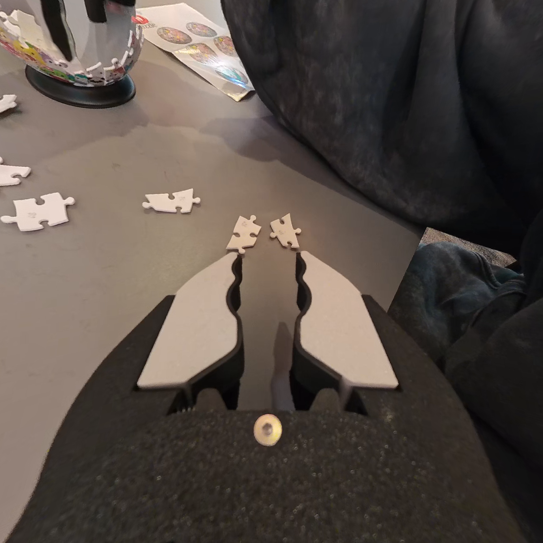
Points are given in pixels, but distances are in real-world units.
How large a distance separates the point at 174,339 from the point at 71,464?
0.034m

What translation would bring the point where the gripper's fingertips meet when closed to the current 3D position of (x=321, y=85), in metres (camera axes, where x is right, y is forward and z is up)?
(0.054, 0.099, 0.187)

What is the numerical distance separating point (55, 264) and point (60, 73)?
0.557 feet

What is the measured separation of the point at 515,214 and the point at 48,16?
1.549 feet

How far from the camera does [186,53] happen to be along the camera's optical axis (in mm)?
311

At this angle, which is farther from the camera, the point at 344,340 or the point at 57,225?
the point at 57,225

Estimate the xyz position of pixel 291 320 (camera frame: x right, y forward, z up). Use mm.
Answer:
(17, 188, -40)

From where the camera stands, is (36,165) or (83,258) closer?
(83,258)

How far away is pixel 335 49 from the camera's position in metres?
0.212

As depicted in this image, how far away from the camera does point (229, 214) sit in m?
0.216

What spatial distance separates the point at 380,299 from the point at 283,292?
0.102m

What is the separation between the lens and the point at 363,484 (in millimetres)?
42

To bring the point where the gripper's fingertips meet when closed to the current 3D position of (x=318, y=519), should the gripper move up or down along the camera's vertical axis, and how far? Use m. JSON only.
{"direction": "down", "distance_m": 0.051}

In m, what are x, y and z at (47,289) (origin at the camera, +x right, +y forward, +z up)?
(-0.144, 0.147, -0.012)

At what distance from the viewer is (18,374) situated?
12.5 cm

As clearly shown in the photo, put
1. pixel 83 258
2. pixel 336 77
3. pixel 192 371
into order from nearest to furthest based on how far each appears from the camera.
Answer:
pixel 192 371 < pixel 83 258 < pixel 336 77

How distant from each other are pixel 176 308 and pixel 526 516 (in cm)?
26.0

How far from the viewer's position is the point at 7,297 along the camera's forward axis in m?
0.138

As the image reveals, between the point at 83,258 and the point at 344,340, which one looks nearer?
the point at 344,340

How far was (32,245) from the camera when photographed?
0.509ft

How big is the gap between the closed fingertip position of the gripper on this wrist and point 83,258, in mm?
133

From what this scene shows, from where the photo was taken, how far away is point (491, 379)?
0.579ft

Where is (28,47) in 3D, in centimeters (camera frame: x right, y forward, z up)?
(-18.1, 17.0, 16.7)

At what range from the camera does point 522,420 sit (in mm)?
155

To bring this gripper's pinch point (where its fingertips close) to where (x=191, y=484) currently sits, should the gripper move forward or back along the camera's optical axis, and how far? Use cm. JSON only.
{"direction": "back", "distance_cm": 10.1}

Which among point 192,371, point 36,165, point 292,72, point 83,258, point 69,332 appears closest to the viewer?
point 192,371

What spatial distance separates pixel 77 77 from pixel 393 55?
0.907ft
